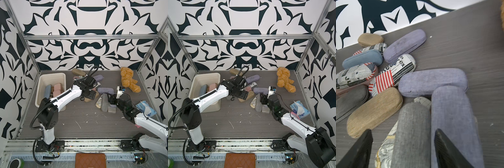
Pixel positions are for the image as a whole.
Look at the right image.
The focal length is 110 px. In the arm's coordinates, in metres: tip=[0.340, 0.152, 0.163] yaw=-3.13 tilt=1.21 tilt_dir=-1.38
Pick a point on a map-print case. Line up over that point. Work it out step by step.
Map-print case: at (386, 148)
Where the gripper would land: (432, 149)
Gap right in the picture ≈ -0.090 m
Gap up in the picture ≈ 0.007 m
Picture right, in the arm's axes = (cos(yaw), sin(yaw)) = (cos(-3.13), sin(-3.13)) = (-1.000, -0.012)
Picture up, in the arm's axes = (-sin(yaw), cos(yaw)) = (0.012, -1.000)
Move = gap right * picture right + gap up * picture up = -0.090 * (-1.000, -0.012) + 0.007 * (0.012, -1.000) = (0.090, -0.006) m
Target = tip + move = (0.340, 0.152) + (0.090, -0.006) = (0.430, 0.146) m
Length of the move = sqrt(0.090^2 + (-0.006)^2) = 0.090 m
Lined up before moving (within 0.02 m)? 0.090 >= 0.02, so no
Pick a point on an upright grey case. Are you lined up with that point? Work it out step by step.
Upright grey case: at (411, 135)
Where the gripper would land: (432, 149)
Gap right in the picture ≈ -0.025 m
Gap up in the picture ≈ 0.016 m
Picture right, in the arm's axes = (cos(yaw), sin(yaw)) = (cos(-3.13), sin(-3.13)) = (-1.000, -0.012)
Picture up, in the arm's axes = (-sin(yaw), cos(yaw)) = (0.012, -1.000)
Move = gap right * picture right + gap up * picture up = -0.025 * (-1.000, -0.012) + 0.016 * (0.012, -1.000) = (0.025, -0.016) m
Target = tip + move = (0.340, 0.152) + (0.025, -0.016) = (0.365, 0.136) m
Length of the move = sqrt(0.025^2 + (-0.016)^2) = 0.030 m
Lined up (within 0.02 m)? 0.030 >= 0.02, so no
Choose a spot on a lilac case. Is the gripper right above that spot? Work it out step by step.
Lilac case: at (453, 122)
Where the gripper would land: (432, 149)
Gap right in the picture ≈ 0.038 m
Gap up in the picture ≈ 0.028 m
Picture right, in the arm's axes = (cos(yaw), sin(yaw)) = (cos(-3.13), sin(-3.13)) = (-1.000, -0.012)
Picture up, in the arm's axes = (-sin(yaw), cos(yaw)) = (0.012, -1.000)
Move = gap right * picture right + gap up * picture up = 0.038 * (-1.000, -0.012) + 0.028 * (0.012, -1.000) = (-0.038, -0.028) m
Target = tip + move = (0.340, 0.152) + (-0.038, -0.028) = (0.302, 0.124) m
Length of the move = sqrt((-0.038)^2 + (-0.028)^2) = 0.047 m
Lined up (within 0.02 m)? 0.047 >= 0.02, so no
